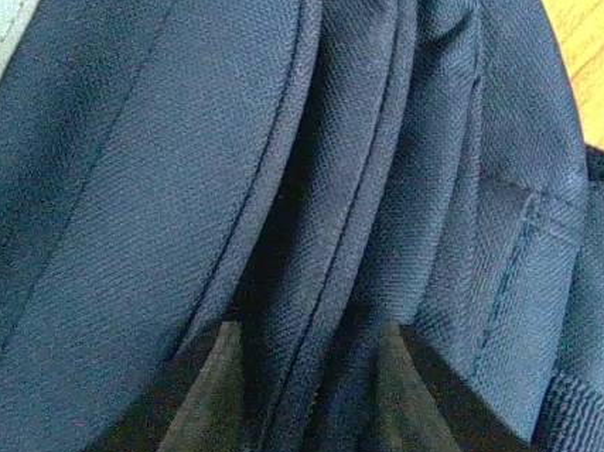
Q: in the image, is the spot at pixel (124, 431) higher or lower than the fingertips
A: Lower.
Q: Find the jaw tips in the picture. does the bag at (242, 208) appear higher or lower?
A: Higher.
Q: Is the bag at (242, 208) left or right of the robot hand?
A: Left.
